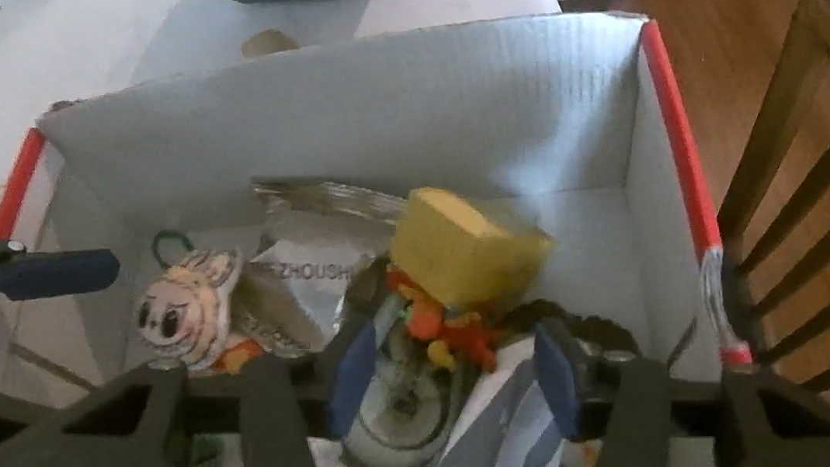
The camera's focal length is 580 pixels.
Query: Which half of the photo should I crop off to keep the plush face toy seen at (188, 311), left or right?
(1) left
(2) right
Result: (2)
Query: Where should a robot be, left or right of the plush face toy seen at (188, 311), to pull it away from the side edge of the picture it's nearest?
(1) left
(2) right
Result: (2)
